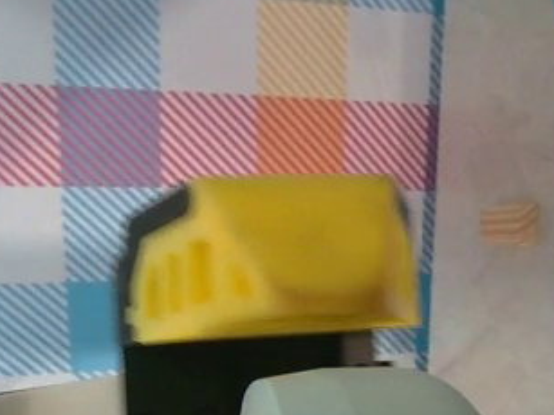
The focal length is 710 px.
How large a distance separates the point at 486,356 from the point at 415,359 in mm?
185

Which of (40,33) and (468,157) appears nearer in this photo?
(468,157)

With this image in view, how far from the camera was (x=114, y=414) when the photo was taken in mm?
177

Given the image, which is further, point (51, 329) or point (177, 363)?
point (51, 329)

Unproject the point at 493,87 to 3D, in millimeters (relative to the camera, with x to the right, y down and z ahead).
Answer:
(171, -95, 557)

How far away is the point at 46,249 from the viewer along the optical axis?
67.0cm

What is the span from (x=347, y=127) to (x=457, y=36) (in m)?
0.142

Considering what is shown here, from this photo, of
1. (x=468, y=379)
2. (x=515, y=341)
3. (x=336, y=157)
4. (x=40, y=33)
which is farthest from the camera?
(x=336, y=157)

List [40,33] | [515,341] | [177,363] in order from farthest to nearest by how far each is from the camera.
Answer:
[40,33], [515,341], [177,363]

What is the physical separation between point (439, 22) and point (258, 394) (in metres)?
0.693

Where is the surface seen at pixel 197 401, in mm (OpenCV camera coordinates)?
(-18, 44, 159)

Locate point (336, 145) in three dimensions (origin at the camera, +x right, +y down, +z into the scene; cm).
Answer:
(6.0, -6.0, 71.0)

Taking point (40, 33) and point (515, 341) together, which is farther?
point (40, 33)

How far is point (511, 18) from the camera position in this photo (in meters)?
0.530

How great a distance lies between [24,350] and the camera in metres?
0.675

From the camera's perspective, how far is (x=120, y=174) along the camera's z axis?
0.676m

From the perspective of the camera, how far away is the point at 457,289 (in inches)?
24.19

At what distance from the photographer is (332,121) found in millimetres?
708

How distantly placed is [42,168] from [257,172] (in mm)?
190

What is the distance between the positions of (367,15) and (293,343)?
59.2 centimetres

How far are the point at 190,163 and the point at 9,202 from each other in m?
0.160

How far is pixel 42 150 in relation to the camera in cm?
66.3

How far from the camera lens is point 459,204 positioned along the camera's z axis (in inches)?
24.32
